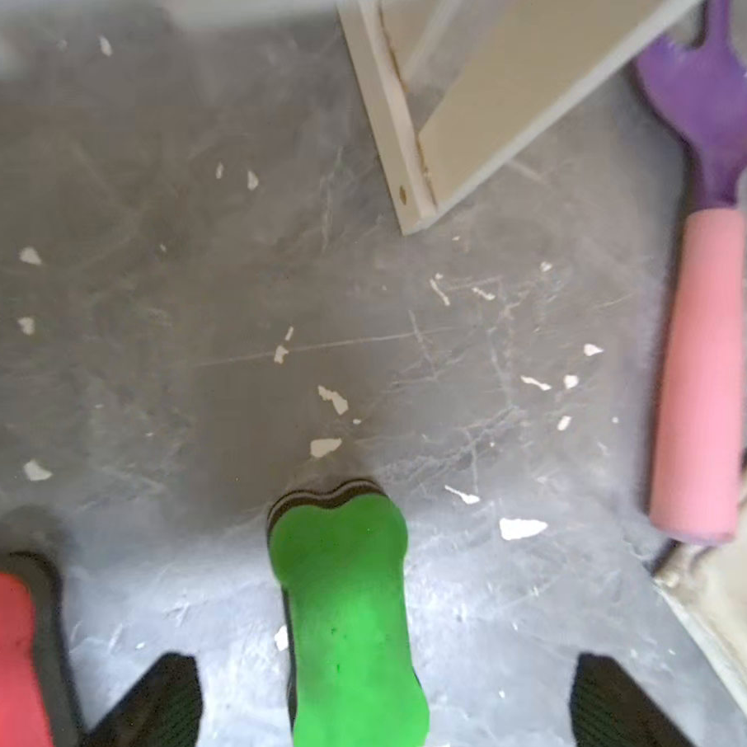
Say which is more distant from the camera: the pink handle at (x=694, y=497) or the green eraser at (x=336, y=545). The pink handle.
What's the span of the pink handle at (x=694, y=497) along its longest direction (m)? 0.10 metres.
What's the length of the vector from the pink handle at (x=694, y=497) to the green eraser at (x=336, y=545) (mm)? 116 millimetres.
